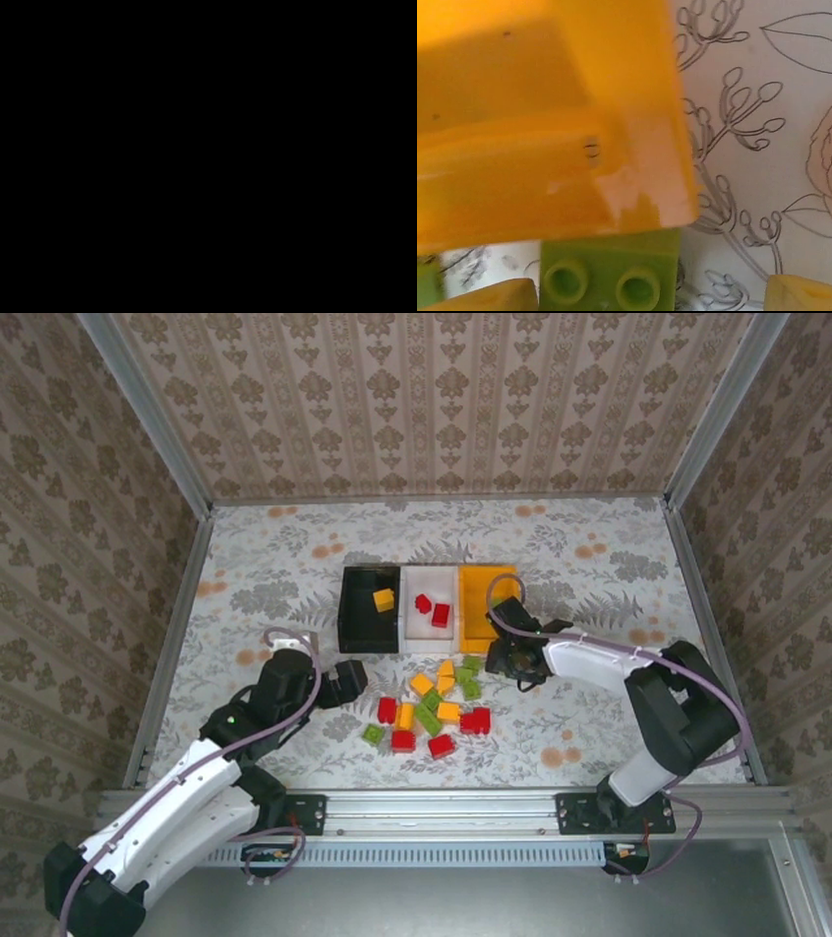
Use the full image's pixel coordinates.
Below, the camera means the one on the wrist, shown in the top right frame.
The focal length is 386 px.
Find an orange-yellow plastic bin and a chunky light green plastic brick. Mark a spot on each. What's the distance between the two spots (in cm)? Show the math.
Orange-yellow plastic bin: pixel (497, 109), depth ~ 10.1 cm
Chunky light green plastic brick: pixel (610, 307), depth ~ 8.8 cm
Gap across the image ~ 5.6 cm
Depth gap = 10.1 - 8.8 = 1.3 cm
Total distance = sqrt(gap across the image**2 + depth gap**2) = sqrt(5.6**2 + 1.3**2) = 5.7 cm
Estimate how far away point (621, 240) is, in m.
0.088
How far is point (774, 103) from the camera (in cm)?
9.6
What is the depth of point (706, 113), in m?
0.098
